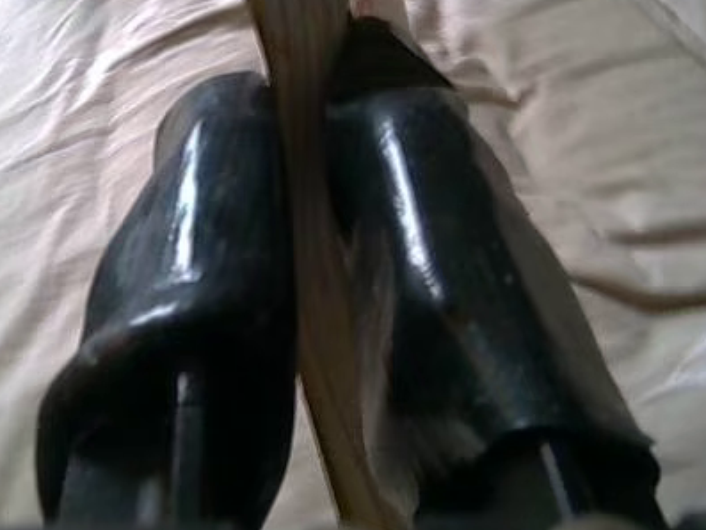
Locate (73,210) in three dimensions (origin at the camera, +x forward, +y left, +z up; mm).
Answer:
(511, 209, 40)

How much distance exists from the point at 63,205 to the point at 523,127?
33.6 cm

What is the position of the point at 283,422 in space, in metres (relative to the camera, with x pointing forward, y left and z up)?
(0.083, 0.008, -0.018)

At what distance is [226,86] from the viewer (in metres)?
0.075

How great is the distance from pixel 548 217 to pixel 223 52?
31.6cm

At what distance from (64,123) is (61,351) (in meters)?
0.236

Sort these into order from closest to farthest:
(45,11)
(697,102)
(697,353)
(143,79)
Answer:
(697,353) → (697,102) → (143,79) → (45,11)

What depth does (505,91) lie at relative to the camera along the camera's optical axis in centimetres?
45.5

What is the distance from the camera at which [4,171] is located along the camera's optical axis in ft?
1.859

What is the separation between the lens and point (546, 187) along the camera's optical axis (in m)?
0.402

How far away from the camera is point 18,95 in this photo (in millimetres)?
627

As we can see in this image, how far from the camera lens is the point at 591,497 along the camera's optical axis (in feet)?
0.237

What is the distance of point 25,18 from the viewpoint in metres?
0.705

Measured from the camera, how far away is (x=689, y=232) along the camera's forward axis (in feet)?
1.158

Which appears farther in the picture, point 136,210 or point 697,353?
point 697,353

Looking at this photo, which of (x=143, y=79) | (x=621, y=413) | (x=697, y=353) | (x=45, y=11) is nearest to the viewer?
(x=621, y=413)

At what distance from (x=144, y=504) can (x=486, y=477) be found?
0.035 meters

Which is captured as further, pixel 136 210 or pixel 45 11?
pixel 45 11

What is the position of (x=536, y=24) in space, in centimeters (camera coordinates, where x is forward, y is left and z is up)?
(47.8, -12.3, 16.3)

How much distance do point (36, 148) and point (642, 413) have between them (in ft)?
1.609

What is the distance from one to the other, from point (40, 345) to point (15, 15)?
455 mm

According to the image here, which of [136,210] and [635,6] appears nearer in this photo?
[136,210]

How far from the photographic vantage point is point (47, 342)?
1.450ft
